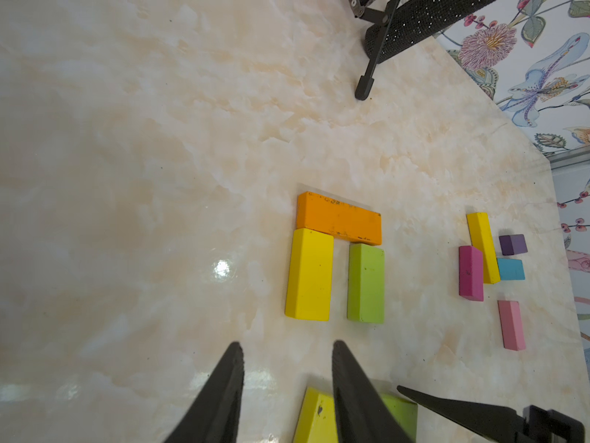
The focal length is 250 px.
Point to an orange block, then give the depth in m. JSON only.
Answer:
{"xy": [339, 217], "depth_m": 0.207}

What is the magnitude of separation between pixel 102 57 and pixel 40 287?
0.125m

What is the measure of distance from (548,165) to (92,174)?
0.918 metres

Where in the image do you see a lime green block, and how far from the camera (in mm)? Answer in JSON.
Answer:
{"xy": [366, 284], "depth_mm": 210}

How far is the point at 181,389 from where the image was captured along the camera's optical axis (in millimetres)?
140

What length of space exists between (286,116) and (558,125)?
754mm

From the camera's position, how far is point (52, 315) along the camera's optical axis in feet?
0.381

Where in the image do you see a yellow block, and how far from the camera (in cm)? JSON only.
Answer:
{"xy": [309, 274], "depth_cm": 18.1}

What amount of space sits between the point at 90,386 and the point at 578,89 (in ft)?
2.730

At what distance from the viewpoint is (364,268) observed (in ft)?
0.694

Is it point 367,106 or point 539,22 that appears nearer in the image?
point 367,106

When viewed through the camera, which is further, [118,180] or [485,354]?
[485,354]

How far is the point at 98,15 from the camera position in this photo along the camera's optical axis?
14.6 centimetres

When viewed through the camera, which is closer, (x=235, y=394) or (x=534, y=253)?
(x=235, y=394)

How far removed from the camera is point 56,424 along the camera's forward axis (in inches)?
4.41

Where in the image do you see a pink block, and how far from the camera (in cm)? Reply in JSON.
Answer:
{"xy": [510, 325], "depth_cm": 35.0}

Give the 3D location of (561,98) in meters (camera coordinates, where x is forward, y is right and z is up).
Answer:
(0.526, 0.557, 0.242)

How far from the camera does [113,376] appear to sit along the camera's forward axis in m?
0.125

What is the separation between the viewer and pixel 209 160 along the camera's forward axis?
0.169 meters

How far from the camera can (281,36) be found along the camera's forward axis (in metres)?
0.223

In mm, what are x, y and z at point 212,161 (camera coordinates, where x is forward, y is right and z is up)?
(170, -57, 39)
